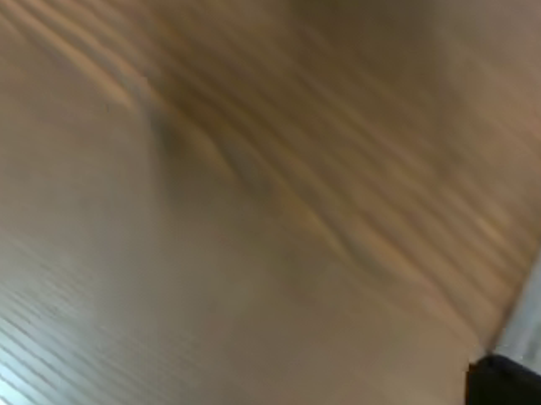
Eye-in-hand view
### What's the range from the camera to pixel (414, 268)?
About 12.6 inches

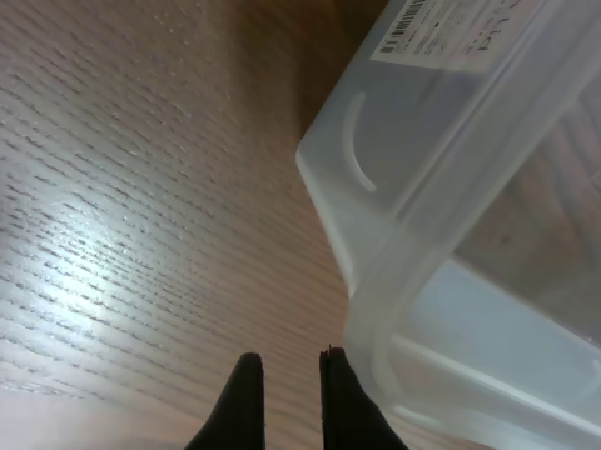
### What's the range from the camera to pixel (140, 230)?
About 5.9 inches

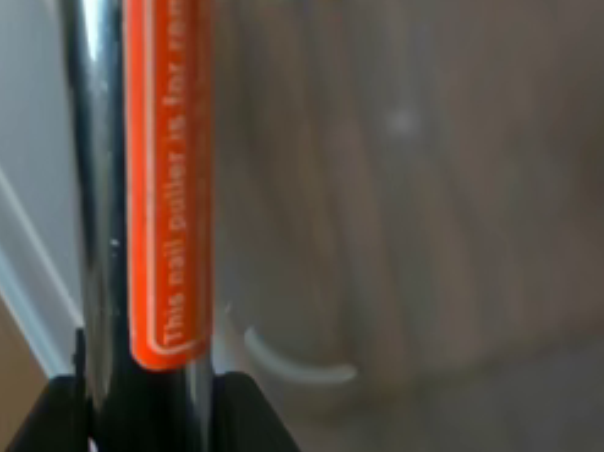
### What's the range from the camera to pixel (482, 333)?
About 11.0 inches

